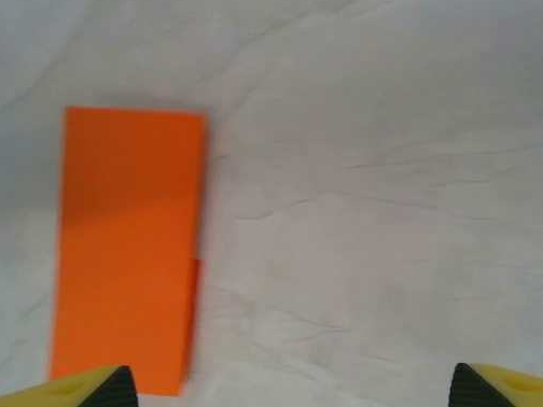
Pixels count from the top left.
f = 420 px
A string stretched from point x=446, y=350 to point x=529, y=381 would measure 16.4 cm.
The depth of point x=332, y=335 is 25.1 cm.
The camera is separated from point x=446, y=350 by 22.4 cm.
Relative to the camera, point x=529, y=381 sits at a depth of 7.5 cm.
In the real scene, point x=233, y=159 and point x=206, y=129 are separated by 3.3 cm, point to point.
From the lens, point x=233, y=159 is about 29.4 cm away.
